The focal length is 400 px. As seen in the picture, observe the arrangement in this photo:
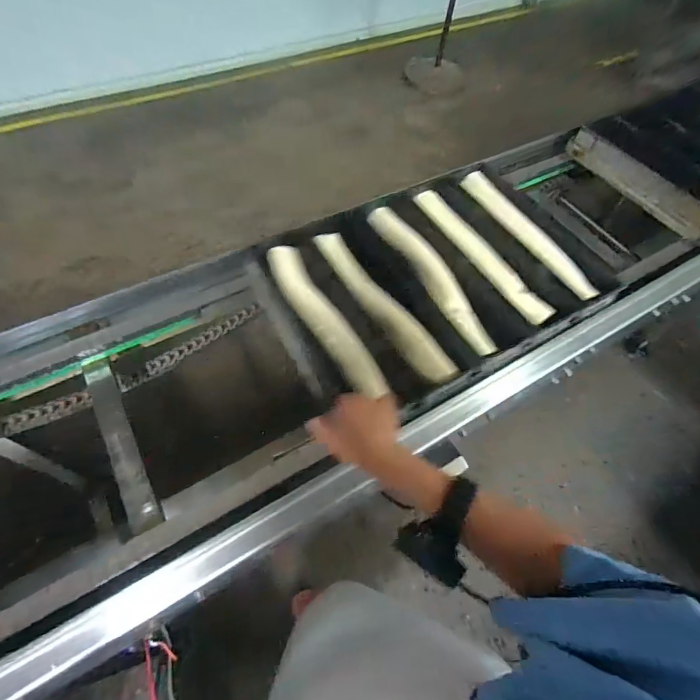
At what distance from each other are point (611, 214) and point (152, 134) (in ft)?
7.60

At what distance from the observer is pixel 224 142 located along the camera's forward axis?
7.851ft

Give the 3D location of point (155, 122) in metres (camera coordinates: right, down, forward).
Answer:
(-1.081, -1.262, 2.240)

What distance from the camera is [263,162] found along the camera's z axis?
2.51 metres

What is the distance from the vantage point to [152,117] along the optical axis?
2211mm

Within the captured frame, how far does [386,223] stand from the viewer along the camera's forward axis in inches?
30.10

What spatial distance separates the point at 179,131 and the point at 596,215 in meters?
2.22

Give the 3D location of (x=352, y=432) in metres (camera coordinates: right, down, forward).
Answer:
(0.003, 0.092, 0.450)

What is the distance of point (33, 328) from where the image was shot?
715mm

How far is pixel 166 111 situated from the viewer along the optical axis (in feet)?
7.29

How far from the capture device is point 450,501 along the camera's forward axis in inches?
15.56

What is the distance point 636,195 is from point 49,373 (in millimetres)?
1302

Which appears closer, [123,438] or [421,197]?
[123,438]

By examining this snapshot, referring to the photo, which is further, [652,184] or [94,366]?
[652,184]

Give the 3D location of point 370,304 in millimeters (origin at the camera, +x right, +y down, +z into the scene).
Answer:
(34, -75, 664)

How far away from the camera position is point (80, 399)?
28.74 inches

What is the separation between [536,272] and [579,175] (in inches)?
18.74

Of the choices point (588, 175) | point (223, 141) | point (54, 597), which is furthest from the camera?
point (223, 141)

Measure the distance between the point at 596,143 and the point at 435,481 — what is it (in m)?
0.96

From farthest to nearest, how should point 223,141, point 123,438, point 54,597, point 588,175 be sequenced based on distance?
point 223,141, point 588,175, point 123,438, point 54,597

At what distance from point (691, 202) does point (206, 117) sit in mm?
2333

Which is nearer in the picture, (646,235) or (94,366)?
(94,366)

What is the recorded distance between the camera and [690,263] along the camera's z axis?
3.090 feet
